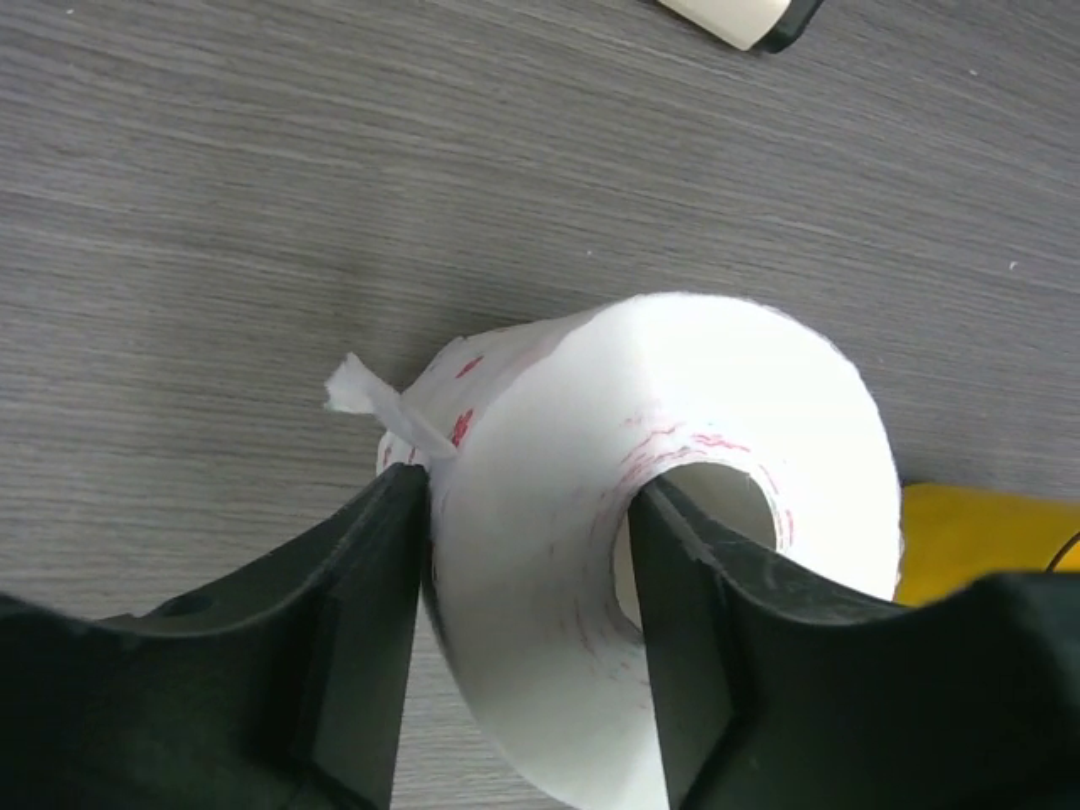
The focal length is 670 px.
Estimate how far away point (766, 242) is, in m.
0.27
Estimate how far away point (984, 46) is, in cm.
30.2
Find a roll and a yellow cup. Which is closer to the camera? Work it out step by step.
Roll: at (537, 426), depth ≈ 12.5 cm
Yellow cup: at (966, 532), depth ≈ 24.8 cm
Compare the depths: 12.5 < 24.8
Answer: roll
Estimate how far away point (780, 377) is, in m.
0.14
